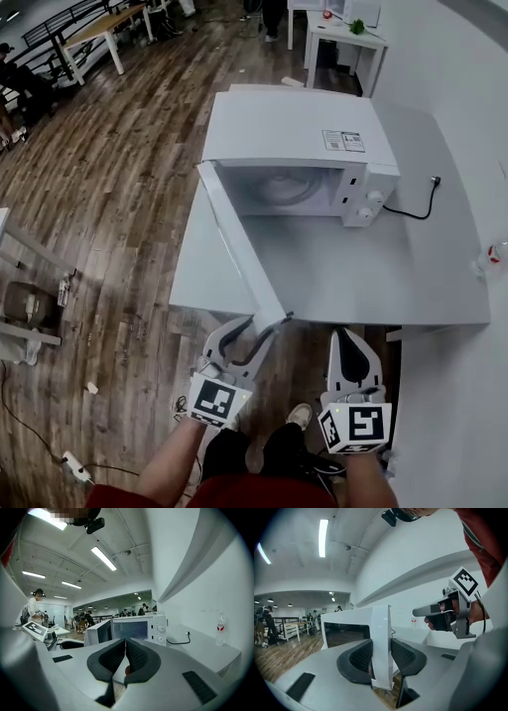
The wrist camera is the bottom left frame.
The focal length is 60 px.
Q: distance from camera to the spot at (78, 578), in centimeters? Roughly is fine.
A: 309 cm
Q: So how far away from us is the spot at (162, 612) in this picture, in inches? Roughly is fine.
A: 80 in
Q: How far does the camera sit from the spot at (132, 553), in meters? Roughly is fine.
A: 1.69 m
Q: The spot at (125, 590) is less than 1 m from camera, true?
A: no
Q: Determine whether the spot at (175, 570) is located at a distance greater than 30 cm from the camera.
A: yes
